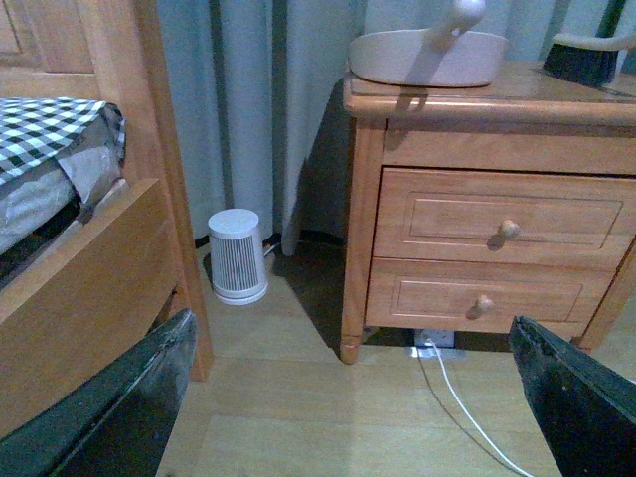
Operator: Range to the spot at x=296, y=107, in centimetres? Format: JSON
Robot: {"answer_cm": 86.1}
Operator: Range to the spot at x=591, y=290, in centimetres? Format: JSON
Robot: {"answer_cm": 63.1}
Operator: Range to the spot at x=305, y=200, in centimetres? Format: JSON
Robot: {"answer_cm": 103.2}
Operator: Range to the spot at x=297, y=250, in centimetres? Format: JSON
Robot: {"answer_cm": 111.4}
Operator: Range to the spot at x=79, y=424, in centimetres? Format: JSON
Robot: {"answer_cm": 6.3}
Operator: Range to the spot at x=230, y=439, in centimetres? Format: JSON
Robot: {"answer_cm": 64.3}
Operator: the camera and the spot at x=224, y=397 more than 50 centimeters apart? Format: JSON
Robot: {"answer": true}
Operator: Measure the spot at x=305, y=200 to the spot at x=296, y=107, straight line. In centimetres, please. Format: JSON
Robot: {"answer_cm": 25.0}
